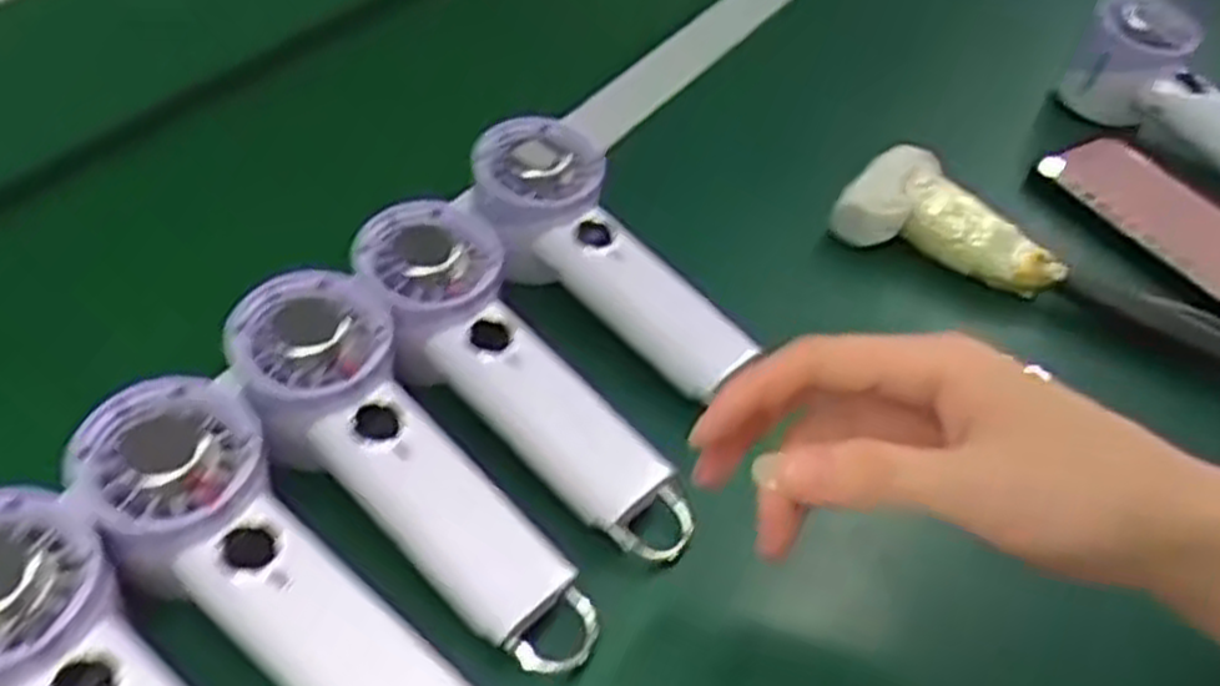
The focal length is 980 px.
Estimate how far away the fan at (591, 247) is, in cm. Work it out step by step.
Edges: (487, 128), (708, 403)
Actual size ≈ 17.1 cm
Size in the image = √((708 - 487)² + (403 - 128)²) = 353 px
Distance = focal length · actual size / size in the image = 980 · 17.1 / 353 = 47.5 cm
